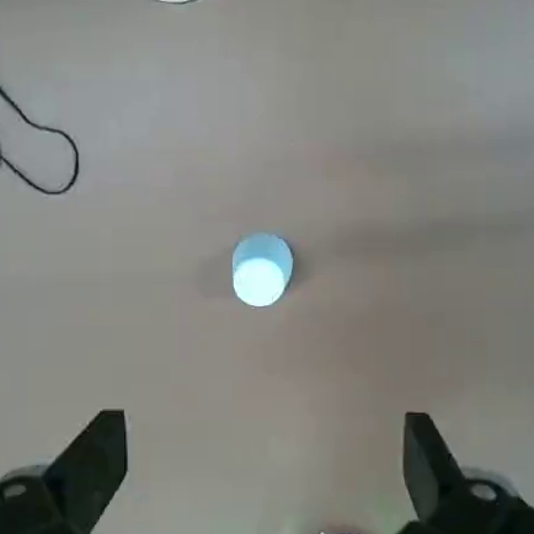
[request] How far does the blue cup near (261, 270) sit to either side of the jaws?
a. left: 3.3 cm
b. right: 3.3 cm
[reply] a
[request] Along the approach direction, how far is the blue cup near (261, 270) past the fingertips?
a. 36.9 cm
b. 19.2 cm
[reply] a
